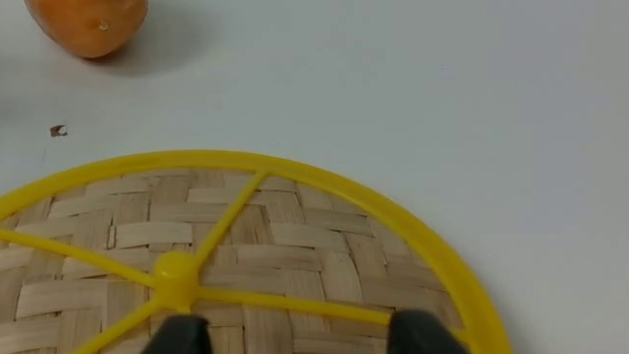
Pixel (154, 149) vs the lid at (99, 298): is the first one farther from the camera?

Yes.

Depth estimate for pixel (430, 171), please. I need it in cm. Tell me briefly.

Looking through the camera, pixel (430, 171) is about 41.1 centimeters away.

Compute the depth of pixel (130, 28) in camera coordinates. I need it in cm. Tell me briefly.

Pixel (130, 28) lies at roughly 45.9 centimeters from the camera.

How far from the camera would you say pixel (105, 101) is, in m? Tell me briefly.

From the viewpoint of this photo, pixel (105, 101) is 0.447 meters away.

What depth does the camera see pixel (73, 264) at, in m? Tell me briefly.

The camera is separated from pixel (73, 264) by 0.308 meters.

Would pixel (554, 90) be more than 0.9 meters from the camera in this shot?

No.

